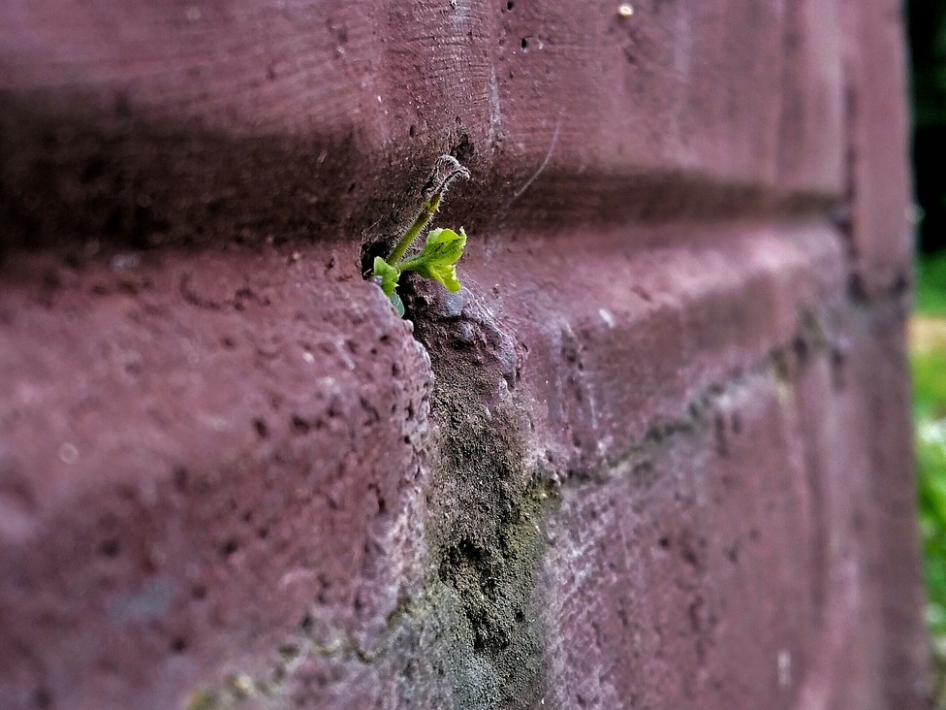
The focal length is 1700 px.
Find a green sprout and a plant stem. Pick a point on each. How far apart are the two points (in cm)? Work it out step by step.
Green sprout: pixel (434, 244), depth: about 24.8 cm
Plant stem: pixel (428, 208), depth: about 25.0 cm
Offset in the image plane: about 0.6 cm
Depth offset = 25.0 - 24.8 = 0.2 cm
Total distance = sqrt(offset in the image plane^2 + depth offset^2) = sqrt(0.6^2 + 0.2^2) = 0.6 cm
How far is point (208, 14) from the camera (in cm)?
20.3
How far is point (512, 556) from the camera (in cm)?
26.0
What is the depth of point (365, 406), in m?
0.224
